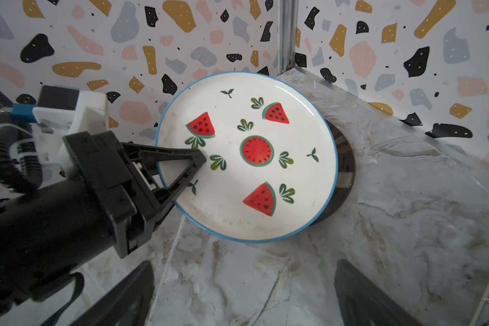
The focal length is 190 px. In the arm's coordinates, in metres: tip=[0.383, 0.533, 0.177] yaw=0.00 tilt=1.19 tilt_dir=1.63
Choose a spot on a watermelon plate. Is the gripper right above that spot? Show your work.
Watermelon plate: pixel (248, 155)
Going straight down, the gripper lands at: (260, 305)
Offset right in the picture ≈ -0.002 m
Offset up in the picture ≈ 0.129 m
Picture right, in the arm's axes = (cos(yaw), sin(yaw)) = (cos(0.00), sin(0.00)) = (1.000, 0.000)
Picture up, in the arm's axes = (-sin(yaw), cos(yaw)) = (0.000, 1.000)
Move = offset right × picture right + offset up × picture up = -0.002 × (1.000, 0.000) + 0.129 × (0.000, 1.000) = (-0.002, 0.129) m
Goal = tip + move = (0.383, 0.533) + (-0.002, 0.129) = (0.381, 0.662) m
Distance to move = √((-0.002)² + 0.129²) = 0.129 m
Lined up (within 0.02 m)? 0.129 ≥ 0.02, so no
